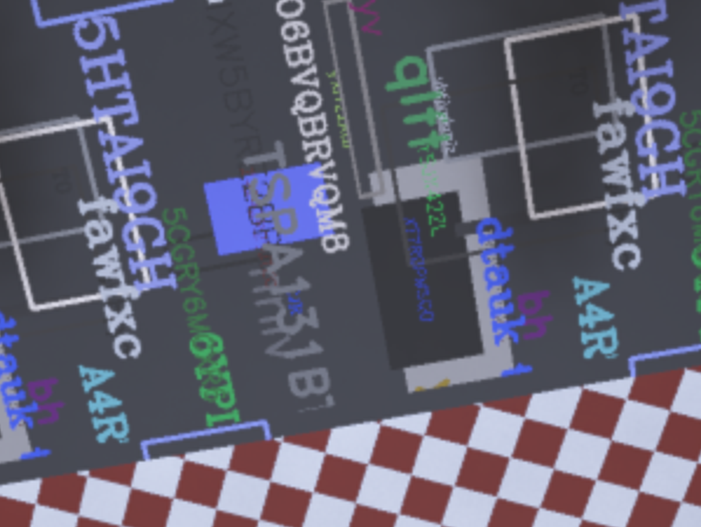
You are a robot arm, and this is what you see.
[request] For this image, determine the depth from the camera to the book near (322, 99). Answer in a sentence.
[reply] The book near (322, 99) sits about 186 mm away.
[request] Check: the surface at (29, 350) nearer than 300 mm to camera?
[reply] yep
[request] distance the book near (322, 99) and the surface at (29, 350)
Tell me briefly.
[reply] Around 70 mm.
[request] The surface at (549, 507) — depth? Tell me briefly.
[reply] About 221 mm.
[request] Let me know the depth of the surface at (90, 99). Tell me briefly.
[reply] Close to 184 mm.
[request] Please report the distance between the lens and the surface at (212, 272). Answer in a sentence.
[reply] The depth is 193 mm.
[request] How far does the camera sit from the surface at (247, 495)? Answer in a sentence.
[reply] It's 218 mm away.
